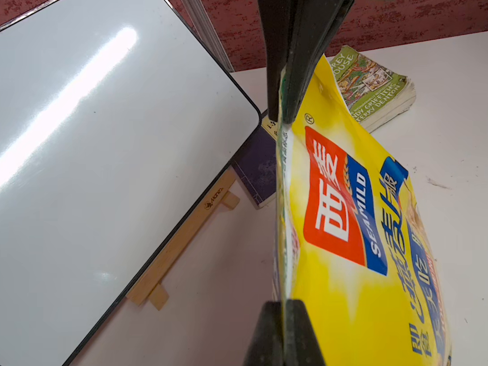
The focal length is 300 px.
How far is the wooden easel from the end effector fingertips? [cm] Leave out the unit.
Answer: 33.1
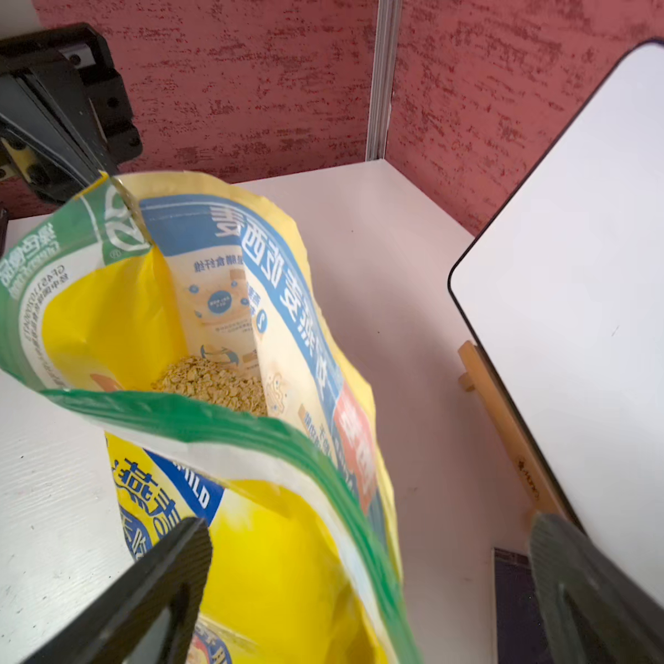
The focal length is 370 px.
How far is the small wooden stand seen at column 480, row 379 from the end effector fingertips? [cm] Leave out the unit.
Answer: 33.2
